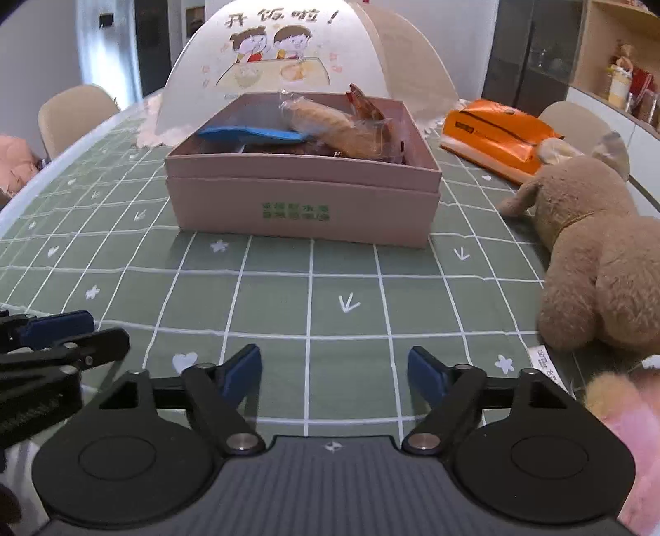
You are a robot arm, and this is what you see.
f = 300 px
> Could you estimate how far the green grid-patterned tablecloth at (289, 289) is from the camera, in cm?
20
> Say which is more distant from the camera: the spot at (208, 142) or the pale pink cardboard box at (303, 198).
spot at (208, 142)
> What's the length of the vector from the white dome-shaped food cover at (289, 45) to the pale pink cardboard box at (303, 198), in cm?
33
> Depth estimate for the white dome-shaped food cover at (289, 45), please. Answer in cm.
36
